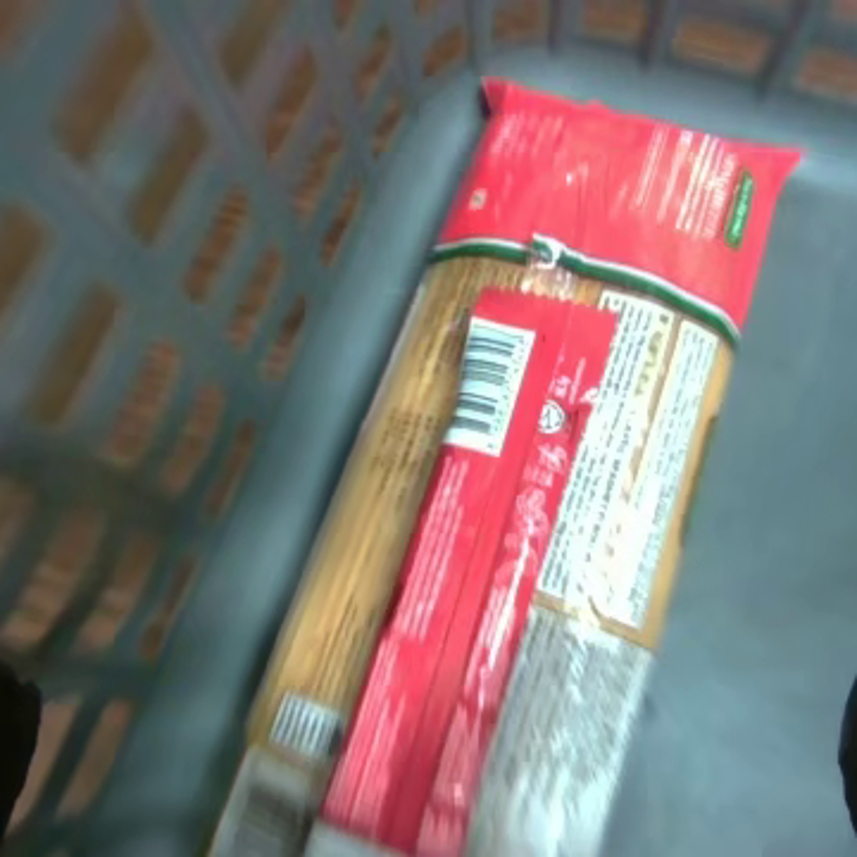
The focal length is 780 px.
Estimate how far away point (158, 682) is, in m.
0.190
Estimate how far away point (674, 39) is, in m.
0.224
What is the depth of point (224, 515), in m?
0.198
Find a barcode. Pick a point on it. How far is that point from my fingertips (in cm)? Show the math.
Where the fingertips would meet: at (414, 705), depth ~ 9.5 cm
Barcode: at (496, 355), depth ~ 18.1 cm
Forward = object depth - fingertip depth = 18.1 - 9.5 = 8.6 cm
Right of the fingertips ~ 1.8 cm
Down from the fingertips ~ -5.1 cm
Distance = sqrt(forward**2 + right**2 + down**2) = sqrt(8.6**2 + 1.8**2 + (-5.1)**2) = 10.2 cm
